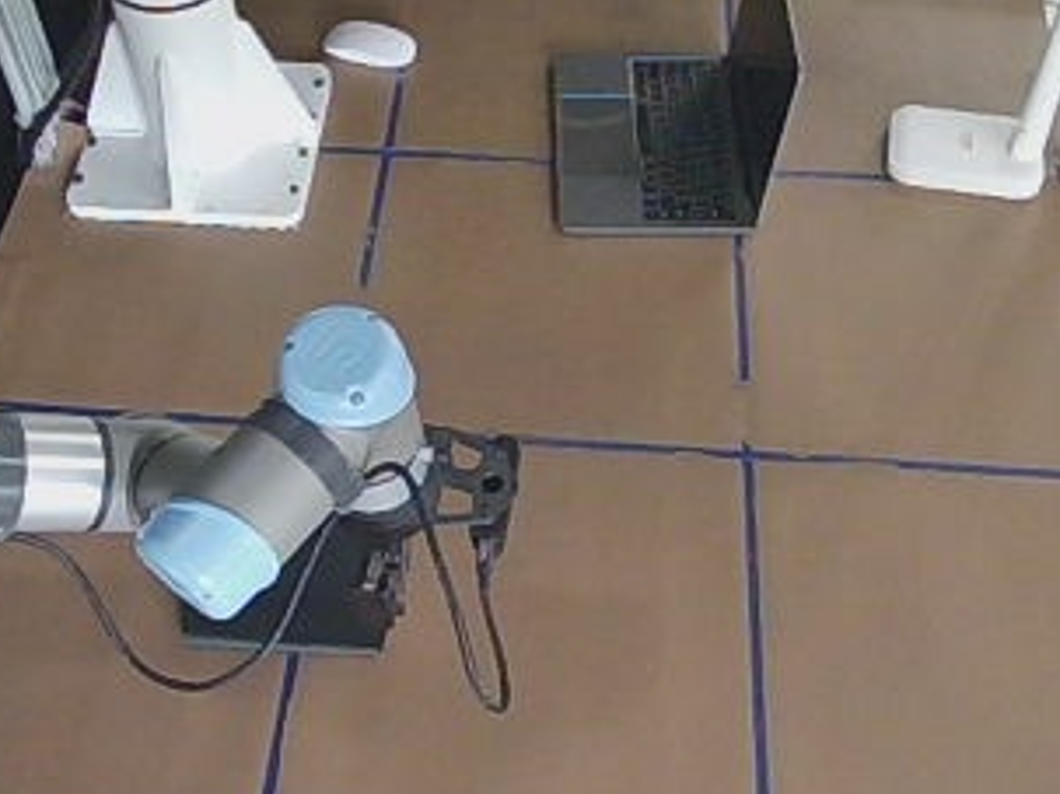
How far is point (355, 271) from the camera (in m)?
1.38
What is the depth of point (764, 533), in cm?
118.4
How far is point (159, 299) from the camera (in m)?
1.35
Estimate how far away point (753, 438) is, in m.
1.25
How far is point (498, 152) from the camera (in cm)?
148.3
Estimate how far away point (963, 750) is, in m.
1.06
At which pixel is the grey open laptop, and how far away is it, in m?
(666, 145), 1.474 m
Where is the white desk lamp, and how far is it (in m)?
(946, 148), 1.454 m
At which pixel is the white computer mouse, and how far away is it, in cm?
(372, 43), 156.1 cm
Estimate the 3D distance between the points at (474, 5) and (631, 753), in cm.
101.8
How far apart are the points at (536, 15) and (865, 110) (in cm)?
42.6
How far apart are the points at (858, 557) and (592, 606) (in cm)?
24.9
